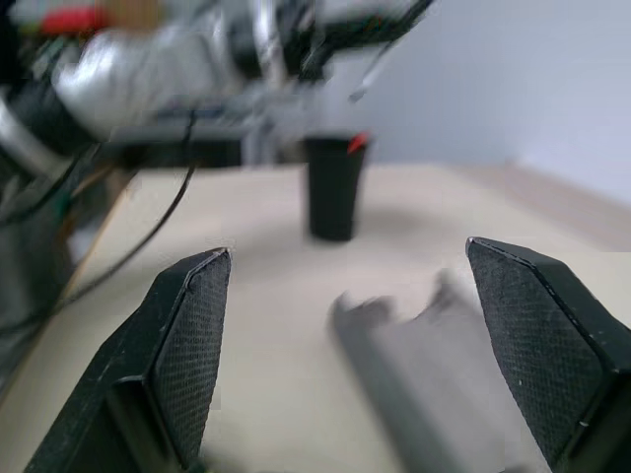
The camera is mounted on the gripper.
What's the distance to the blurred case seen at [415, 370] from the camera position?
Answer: Depth: 27.3 centimeters.
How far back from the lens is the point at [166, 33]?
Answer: I'd say 28.5 centimeters.
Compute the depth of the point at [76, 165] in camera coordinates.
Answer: Around 31.5 centimeters.
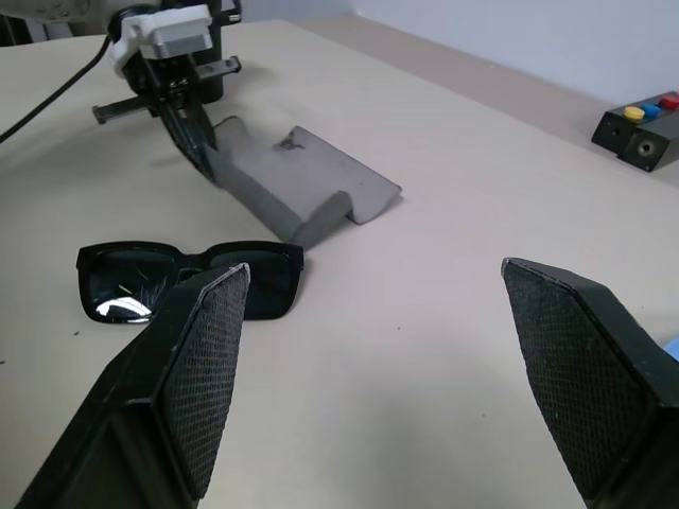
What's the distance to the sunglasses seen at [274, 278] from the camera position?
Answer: Depth: 26.3 centimeters.
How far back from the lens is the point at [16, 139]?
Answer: I'd say 39.0 centimeters.
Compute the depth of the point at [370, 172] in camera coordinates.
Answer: Around 38.6 centimeters.
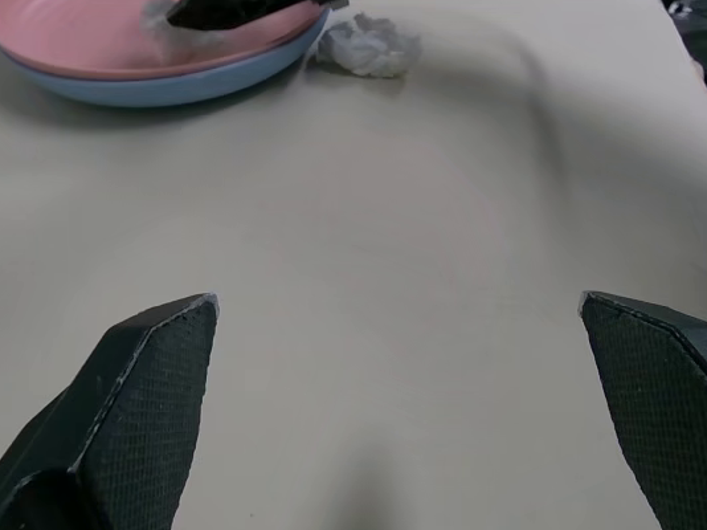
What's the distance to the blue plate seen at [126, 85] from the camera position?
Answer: Depth: 24.1 centimeters.
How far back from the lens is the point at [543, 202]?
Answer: I'd say 22.1 centimeters.
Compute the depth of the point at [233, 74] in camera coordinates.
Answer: Around 25.8 centimeters.
